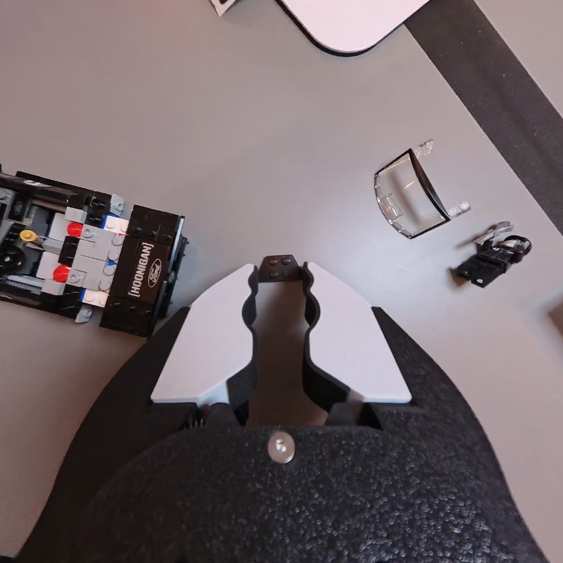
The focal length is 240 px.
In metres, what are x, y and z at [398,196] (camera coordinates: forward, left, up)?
(0.150, -0.075, 0.054)

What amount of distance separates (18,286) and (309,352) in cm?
15.7

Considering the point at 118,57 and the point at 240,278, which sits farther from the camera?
the point at 118,57

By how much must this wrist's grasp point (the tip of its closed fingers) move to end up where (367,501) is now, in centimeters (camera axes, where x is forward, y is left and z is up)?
(-10.2, -1.6, -4.8)

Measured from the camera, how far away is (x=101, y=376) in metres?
0.14

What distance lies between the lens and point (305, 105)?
0.15 meters

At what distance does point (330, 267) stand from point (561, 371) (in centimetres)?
15.7

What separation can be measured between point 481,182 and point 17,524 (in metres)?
0.35

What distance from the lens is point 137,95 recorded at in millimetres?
152

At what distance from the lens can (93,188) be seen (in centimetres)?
14.9

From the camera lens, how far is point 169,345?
78mm

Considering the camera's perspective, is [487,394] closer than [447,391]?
No

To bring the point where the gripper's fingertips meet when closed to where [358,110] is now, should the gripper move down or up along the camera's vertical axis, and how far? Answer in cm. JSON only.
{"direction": "up", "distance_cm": 10.3}

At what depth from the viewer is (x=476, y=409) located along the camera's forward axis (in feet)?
0.48

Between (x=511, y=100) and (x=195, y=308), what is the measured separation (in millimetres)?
233

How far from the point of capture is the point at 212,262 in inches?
5.83

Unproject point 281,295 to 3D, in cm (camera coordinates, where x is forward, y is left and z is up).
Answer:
(14.7, 0.0, -0.9)

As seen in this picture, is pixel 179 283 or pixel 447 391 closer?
pixel 447 391

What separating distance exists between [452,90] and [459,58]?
0.074 feet

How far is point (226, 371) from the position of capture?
0.227ft

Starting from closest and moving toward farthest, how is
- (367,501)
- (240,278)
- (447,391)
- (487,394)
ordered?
1. (367,501)
2. (447,391)
3. (240,278)
4. (487,394)

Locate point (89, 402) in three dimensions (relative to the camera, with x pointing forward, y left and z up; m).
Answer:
(0.143, 0.116, -0.073)

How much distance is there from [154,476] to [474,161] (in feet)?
0.71

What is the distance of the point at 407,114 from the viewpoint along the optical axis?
0.503 ft

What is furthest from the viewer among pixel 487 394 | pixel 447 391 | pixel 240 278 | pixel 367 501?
pixel 487 394

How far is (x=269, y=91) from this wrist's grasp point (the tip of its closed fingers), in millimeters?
115

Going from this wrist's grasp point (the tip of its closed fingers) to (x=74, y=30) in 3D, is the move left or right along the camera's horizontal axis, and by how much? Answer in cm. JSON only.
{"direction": "left", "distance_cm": 13.3}
